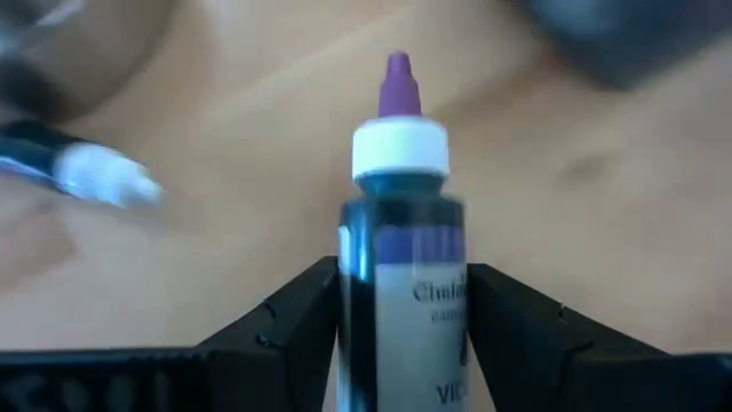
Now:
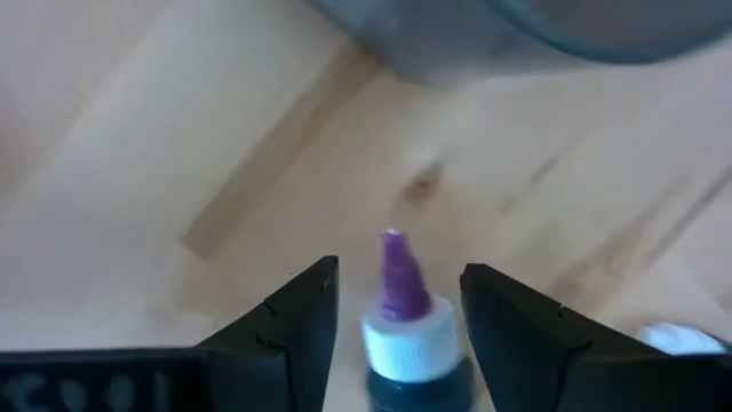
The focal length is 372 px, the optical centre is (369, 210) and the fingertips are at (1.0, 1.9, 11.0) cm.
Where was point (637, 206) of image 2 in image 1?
out of view
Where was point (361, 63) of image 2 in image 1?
[547, 68]
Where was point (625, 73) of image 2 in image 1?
out of view
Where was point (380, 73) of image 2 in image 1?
[564, 77]
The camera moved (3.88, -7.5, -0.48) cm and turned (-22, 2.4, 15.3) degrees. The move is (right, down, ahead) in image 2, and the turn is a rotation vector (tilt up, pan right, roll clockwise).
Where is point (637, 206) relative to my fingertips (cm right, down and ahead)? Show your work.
In image 1: out of view, so can't triangulate
Depth by eye ≈ 12.9 cm
Right of the camera = (x − centre x) × depth / focal length = (637 − 369) × 12.9 / 372 = 9.3 cm
Down from the camera = (y − centre y) × depth / focal length = (206 − 210) × 12.9 / 372 = -0.1 cm
Offset = (right, down, depth) − fingertips = (9.3, -0.1, 12.9) − (1.0, 1.9, 11.0) = (8.3, -2.0, 1.9) cm
Would closing now pinch that exact spot? no
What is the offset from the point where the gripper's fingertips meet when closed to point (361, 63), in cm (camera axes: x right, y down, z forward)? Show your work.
In image 1: (547, 68)
Lens distortion: small
Corrected for the turn = (547, 68) rotated by (22, -2.4, -15.3) degrees = (501, -188)
Disparity in y = -188 − 63 = -251 px
Pixels from centre = -188 − 210 = -398 px
Depth = (focal length × move down − pixels from centre × move ahead) / disparity = (372 × (-7.5) − (-398) × (-0.48)) / (-251) = (-2790 − 191.04) / (-251) = -2981.04 / (-251) = 11.9 cm
Right of the camera = (x − centre x) × depth / focal length = (361 − 369) × 11.9 / 372 = -0.3 cm
Down from the camera = (y − centre y) × depth / focal length = (63 − 210) × 11.9 / 372 = -4.7 cm
Offset = (right, down, depth) − fingertips = (-0.3, -4.7, 11.9) − (1.0, 1.9, 11.0) = (-1.3, -6.6, 0.9) cm
Would closing now pinch that exact spot? no
